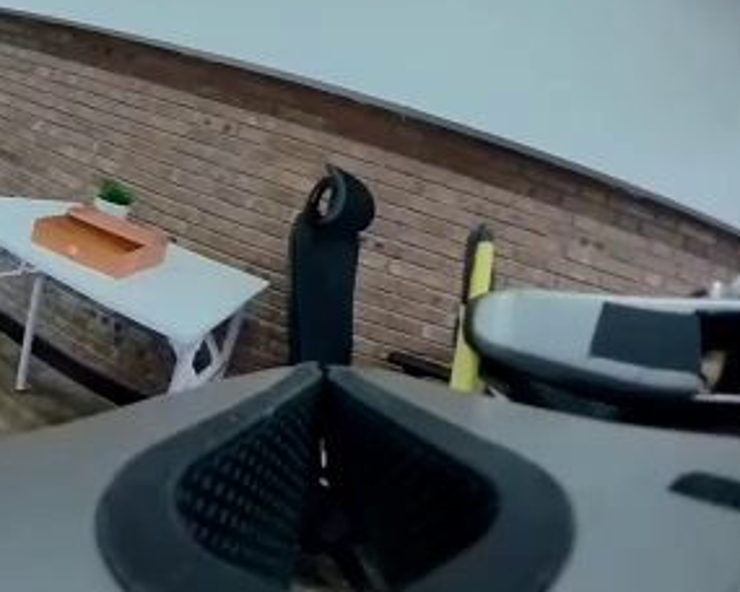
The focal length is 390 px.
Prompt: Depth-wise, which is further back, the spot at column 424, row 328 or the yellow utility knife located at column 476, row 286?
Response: spot at column 424, row 328

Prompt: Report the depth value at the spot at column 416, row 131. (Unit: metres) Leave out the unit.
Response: 1.325

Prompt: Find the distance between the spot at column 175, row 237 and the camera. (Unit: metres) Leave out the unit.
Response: 1.370

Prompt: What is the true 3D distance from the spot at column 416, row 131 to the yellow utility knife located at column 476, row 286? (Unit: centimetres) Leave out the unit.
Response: 130.6

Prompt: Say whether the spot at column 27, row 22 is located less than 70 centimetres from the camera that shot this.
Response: No.

